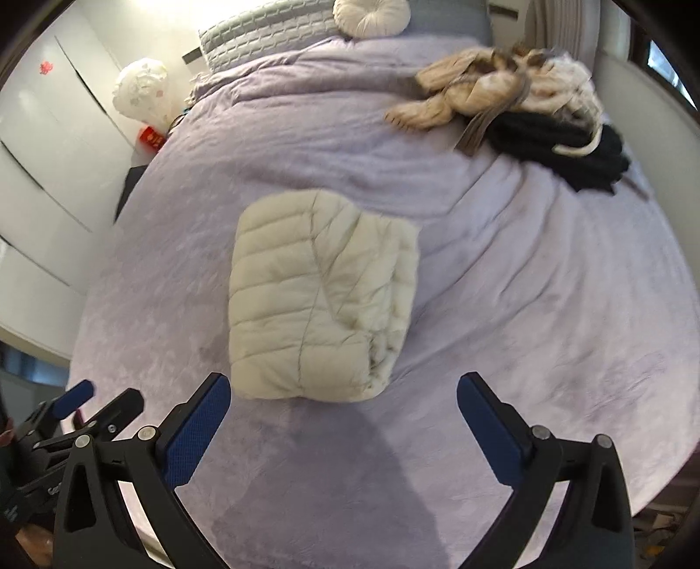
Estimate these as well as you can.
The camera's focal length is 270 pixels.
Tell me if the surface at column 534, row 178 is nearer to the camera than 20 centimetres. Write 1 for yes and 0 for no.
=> 0
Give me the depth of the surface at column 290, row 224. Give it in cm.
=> about 33 centimetres
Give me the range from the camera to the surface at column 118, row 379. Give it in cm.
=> about 43 centimetres
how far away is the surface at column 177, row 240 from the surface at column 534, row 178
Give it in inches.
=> about 31 inches
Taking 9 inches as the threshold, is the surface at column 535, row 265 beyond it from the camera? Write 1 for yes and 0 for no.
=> 1
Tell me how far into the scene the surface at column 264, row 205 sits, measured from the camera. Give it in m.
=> about 0.37 metres
